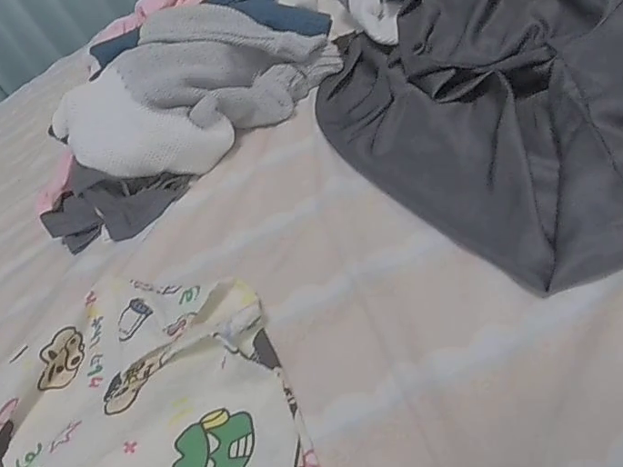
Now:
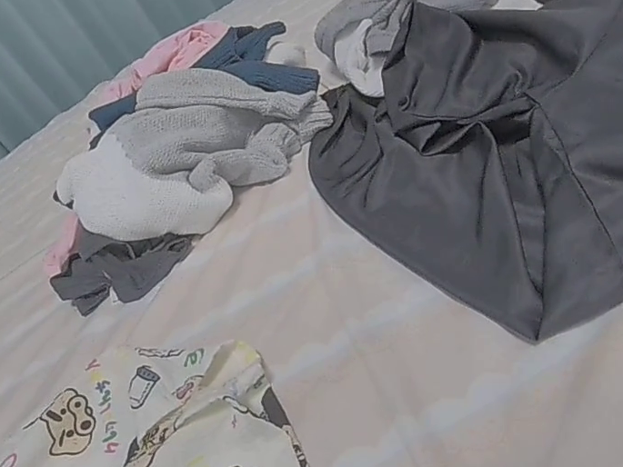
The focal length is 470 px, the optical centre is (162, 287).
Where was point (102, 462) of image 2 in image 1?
[83, 396]
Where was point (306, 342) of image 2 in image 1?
[303, 283]
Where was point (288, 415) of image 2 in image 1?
[280, 358]
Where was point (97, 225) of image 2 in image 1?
[92, 160]
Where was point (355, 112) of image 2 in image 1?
[366, 58]
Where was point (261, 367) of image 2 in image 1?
[258, 308]
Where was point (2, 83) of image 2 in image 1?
[4, 25]
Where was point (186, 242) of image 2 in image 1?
[184, 181]
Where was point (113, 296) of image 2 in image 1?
[104, 234]
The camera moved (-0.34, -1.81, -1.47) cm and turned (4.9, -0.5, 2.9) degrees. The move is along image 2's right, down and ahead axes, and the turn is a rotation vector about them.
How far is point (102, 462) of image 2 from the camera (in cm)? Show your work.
Same point in image 1: (83, 396)
Lens distortion: too large to triangulate
Depth: about 31.1 cm
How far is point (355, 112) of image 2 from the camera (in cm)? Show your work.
Same point in image 1: (366, 58)
Lens distortion: too large to triangulate
Depth: about 41.9 cm
